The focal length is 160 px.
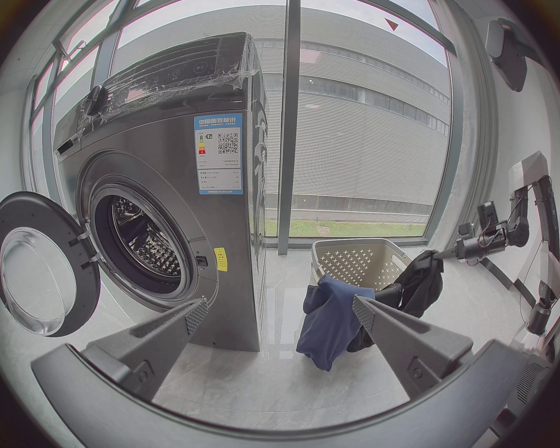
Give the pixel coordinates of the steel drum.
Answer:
(143, 241)

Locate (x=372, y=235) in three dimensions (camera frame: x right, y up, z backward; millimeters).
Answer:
(798, -97, -1221)

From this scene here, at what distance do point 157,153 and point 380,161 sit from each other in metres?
1.197

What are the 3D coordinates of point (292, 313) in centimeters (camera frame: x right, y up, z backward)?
(5.8, -41.5, -66.1)

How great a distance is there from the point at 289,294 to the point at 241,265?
582mm

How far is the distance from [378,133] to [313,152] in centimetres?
47.4

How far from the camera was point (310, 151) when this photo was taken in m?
0.893

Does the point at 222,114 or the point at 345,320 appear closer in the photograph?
the point at 222,114

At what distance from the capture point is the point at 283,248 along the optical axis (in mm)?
1040

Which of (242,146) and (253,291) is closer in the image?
(242,146)

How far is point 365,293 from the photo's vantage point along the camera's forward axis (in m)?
0.343

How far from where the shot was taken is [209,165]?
194 mm

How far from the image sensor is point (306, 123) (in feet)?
2.654

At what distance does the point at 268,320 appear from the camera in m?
0.623

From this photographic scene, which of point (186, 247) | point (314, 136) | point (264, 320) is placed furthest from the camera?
point (314, 136)

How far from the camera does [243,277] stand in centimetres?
28.6

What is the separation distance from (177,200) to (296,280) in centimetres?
77.2

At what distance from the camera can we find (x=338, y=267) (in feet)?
2.124
